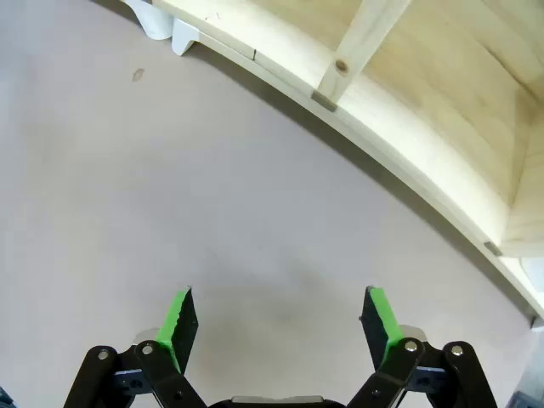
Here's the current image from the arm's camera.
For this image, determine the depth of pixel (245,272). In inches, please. It's 9.8 in away.
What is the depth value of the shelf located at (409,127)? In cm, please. About 21.1 cm.
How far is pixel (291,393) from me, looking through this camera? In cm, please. About 23.7 cm from the camera.
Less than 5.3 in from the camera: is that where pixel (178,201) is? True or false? false
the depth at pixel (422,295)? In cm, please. The depth is 26.6 cm.
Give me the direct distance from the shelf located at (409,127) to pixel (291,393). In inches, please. It's about 9.5 in.
